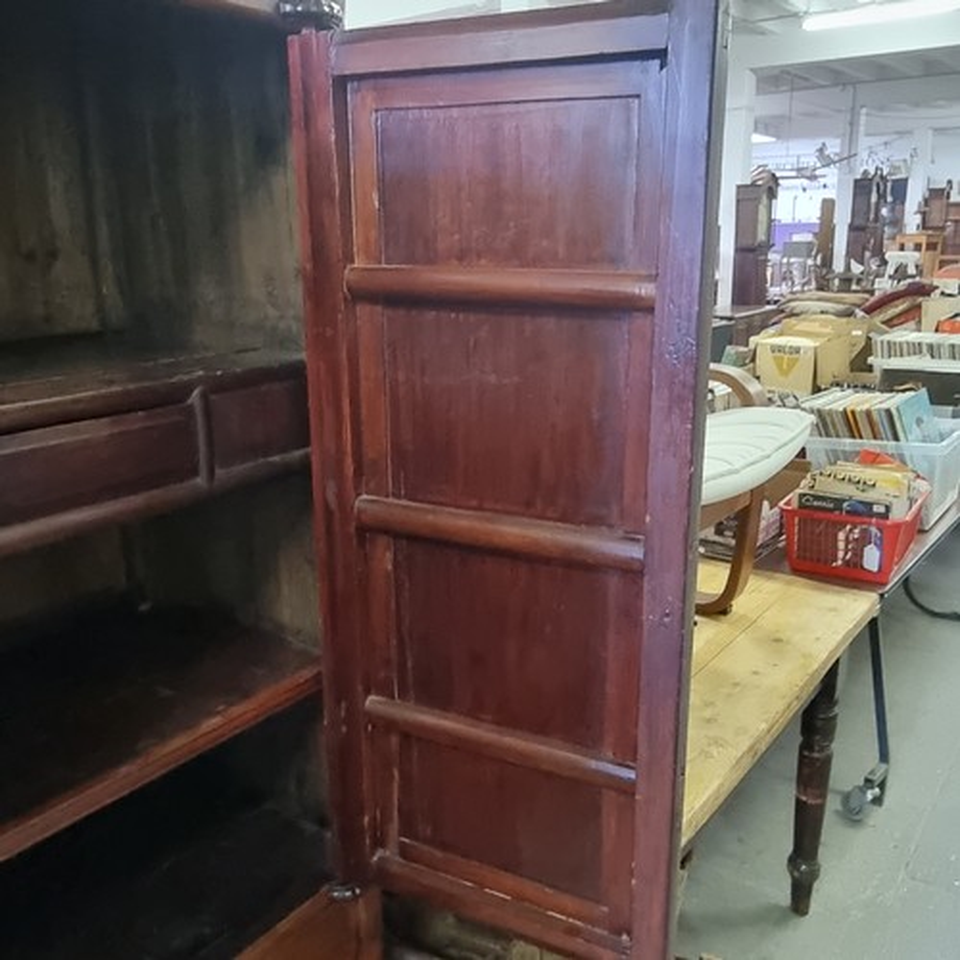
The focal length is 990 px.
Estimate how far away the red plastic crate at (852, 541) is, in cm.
207.2
